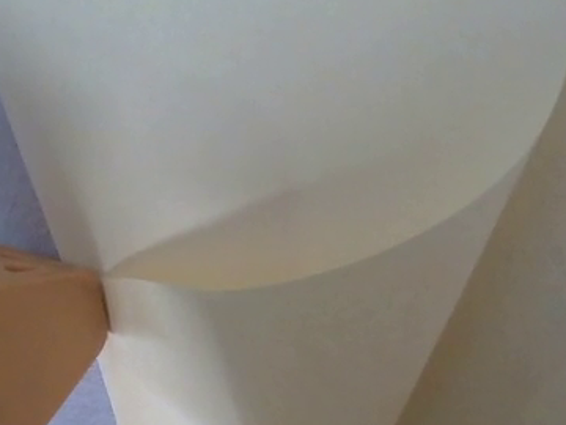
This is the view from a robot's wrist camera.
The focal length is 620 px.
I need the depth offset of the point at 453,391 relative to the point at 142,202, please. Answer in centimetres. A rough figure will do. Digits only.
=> -2
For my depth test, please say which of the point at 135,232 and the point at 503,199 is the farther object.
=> point at 135,232
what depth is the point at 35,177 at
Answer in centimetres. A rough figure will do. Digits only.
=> 12
